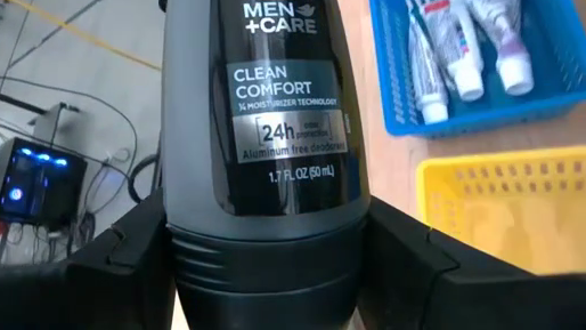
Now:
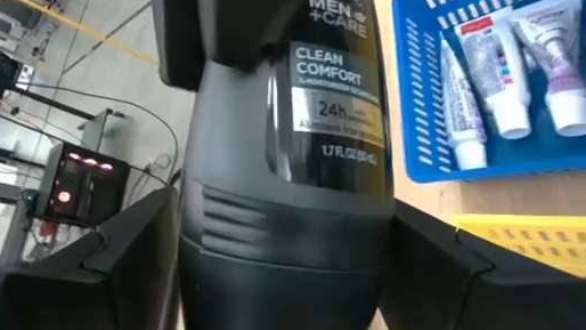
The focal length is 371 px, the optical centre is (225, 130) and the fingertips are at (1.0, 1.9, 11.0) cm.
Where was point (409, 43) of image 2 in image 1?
[383, 20]
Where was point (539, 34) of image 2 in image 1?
[490, 11]
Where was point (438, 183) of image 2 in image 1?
[410, 136]
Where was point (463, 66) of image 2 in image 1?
[428, 40]
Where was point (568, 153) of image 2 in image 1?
[513, 106]
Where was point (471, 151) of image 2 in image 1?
[436, 111]
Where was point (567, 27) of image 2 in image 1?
[511, 5]
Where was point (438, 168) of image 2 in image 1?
[410, 124]
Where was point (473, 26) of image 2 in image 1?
[434, 7]
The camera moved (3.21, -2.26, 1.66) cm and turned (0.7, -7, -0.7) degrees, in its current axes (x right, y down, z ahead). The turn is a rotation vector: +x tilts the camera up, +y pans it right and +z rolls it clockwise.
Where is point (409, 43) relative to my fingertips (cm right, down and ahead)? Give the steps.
In image 1: (383, 20)
Lens distortion: small
With the camera's turn undone = (383, 20) rotated by (-0.7, 7, 0.7) degrees = (440, 20)
Shift in x = 440 - 409 = 31 px
Pixels from centre = 440 - 225 = 215 px
Depth = (focal length · move right - pixels from centre · move ahead) / shift = (371 · 3.21 - 215 · 1.66) / 31 = (1190.91 - 356.9) / 31 = 834.01 / 31 = 26.9 cm
Right of the camera ≈ 13.5 cm
Down from the camera ≈ -6.3 cm
Offset = (right, down, depth) - fingertips = (13.5, -6.3, 26.9) - (1.0, 1.9, 11.0) = (12.5, -8.2, 15.9) cm
If I closed now, would that point be between the fingertips? no
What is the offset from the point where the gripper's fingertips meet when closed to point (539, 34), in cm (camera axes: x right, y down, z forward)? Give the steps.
In image 1: (490, 11)
Lens distortion: small
With the camera's turn undone = (490, 11) rotated by (-0.7, 7, 0.7) degrees = (566, 8)
Shift in x = 566 - 539 = 27 px
Pixels from centre = 566 - 225 = 341 px
Depth = (focal length · move right - pixels from centre · move ahead) / shift = (371 · 3.21 - 341 · 1.66) / 27 = (1190.91 - 566.06) / 27 = 624.85 / 27 = 23.1 cm
Right of the camera ≈ 19.9 cm
Down from the camera ≈ -6.0 cm
Offset = (right, down, depth) - fingertips = (19.9, -6.0, 23.1) - (1.0, 1.9, 11.0) = (18.9, -7.9, 12.1) cm
If I closed now, would that point be between the fingertips? no
